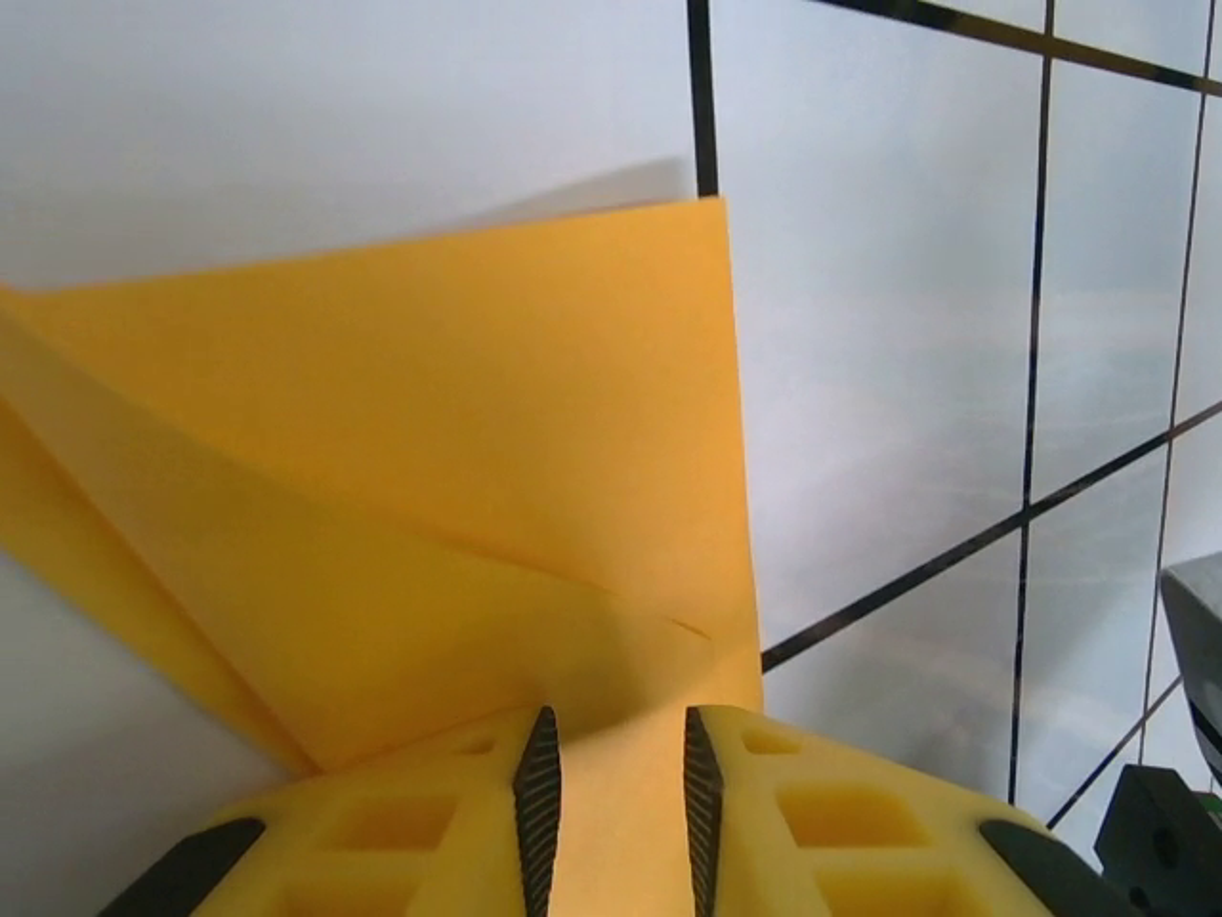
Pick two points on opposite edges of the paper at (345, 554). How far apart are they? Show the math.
Physical span ~ 8.3 cm
Endpoints: (48, 580), (746, 520)
Apparent span = sqrt((746 - 48)**2 + (580 - 520)**2) = 701 px
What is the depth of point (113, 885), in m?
0.067
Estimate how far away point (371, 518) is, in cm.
7.5
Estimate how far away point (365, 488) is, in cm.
7.5
